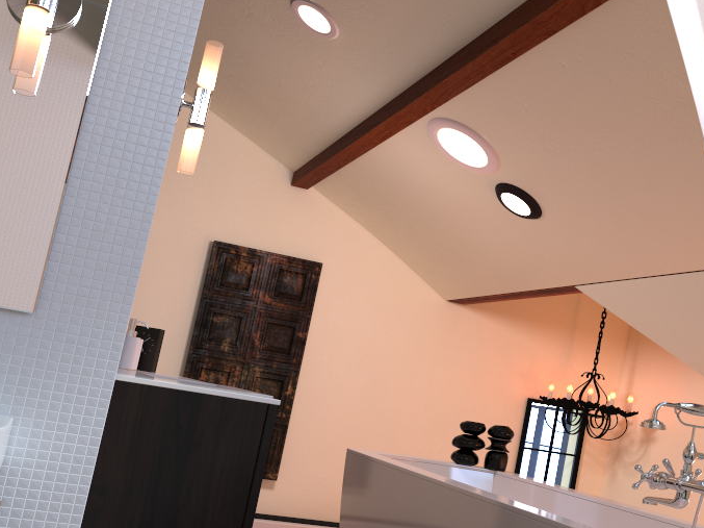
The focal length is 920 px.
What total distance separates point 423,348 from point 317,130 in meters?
1.63

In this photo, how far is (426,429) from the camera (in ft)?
18.4

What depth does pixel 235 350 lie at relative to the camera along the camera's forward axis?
5233mm

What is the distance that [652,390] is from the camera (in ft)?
18.6

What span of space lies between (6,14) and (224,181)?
11.9 ft

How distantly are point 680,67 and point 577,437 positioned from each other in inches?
147

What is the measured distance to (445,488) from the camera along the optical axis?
2.98 m

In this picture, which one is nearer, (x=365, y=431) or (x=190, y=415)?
(x=190, y=415)

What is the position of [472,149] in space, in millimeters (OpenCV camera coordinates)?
(497, -469, 3798)

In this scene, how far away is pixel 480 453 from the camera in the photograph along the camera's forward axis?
5.70 meters

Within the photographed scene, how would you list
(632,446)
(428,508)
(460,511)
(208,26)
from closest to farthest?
(460,511) → (428,508) → (208,26) → (632,446)

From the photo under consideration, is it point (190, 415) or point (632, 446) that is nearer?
point (190, 415)

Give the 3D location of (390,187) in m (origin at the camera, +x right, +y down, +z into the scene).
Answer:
(0.20, -0.39, 4.77)

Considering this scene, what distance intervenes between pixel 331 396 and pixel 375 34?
8.32ft

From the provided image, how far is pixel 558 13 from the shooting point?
2640mm

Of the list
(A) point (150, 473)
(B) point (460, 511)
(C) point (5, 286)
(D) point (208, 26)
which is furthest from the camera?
(D) point (208, 26)

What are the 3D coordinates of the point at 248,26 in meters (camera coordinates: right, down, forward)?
(-0.45, -1.03, 4.12)

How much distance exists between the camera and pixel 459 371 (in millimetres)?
5692

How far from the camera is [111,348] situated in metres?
1.74

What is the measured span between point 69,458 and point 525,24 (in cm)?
182

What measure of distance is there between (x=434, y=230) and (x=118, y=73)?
3.22 m

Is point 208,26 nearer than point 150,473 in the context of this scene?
No

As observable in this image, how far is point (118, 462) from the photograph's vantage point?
1962mm
